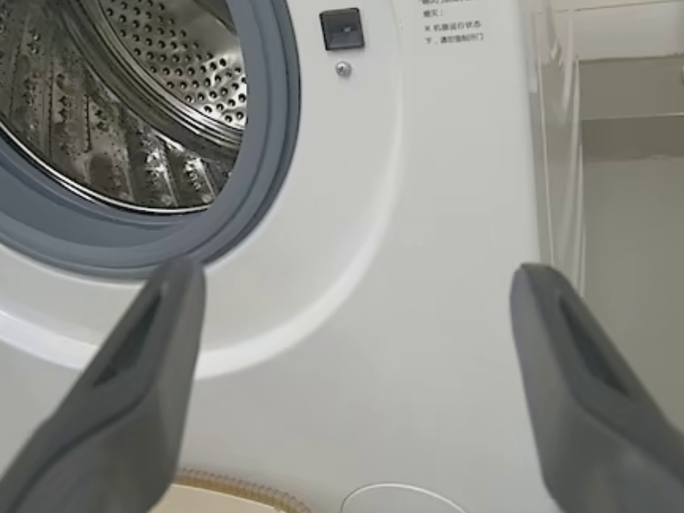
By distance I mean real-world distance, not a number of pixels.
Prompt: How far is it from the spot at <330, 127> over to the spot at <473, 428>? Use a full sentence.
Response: The spot at <330, 127> and the spot at <473, 428> are 20.8 cm apart.

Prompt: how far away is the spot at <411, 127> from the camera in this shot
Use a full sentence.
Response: The camera is separated from the spot at <411, 127> by 38.5 cm.

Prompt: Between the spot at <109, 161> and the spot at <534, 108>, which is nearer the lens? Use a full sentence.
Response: The nearer to the camera, of the spot at <534, 108> and the spot at <109, 161>, is the spot at <534, 108>.

